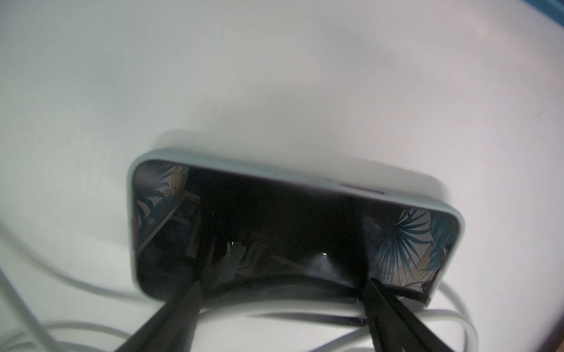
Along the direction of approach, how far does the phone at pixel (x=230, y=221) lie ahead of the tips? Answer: ~9 millimeters
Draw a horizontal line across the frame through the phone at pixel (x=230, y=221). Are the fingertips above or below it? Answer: below
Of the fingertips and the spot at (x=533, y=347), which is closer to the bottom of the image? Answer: the spot at (x=533, y=347)
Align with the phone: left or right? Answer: left
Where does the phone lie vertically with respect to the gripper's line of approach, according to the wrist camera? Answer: 30 millimeters up
